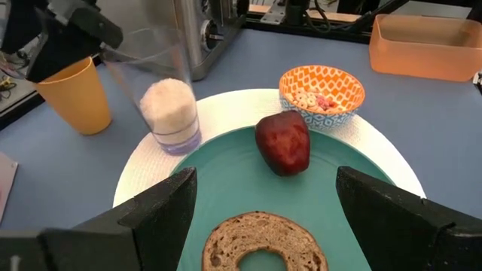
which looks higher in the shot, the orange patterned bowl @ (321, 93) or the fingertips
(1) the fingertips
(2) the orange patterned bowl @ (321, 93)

(2)

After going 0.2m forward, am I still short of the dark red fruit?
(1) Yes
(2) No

(2)

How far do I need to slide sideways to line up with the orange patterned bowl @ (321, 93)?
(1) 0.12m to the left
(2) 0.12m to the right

(2)

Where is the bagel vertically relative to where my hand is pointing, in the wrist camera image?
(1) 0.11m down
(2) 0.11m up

(1)

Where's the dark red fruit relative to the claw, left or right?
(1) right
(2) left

(1)

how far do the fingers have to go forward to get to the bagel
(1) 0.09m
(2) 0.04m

(1)

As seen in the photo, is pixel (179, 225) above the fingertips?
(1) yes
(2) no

(2)

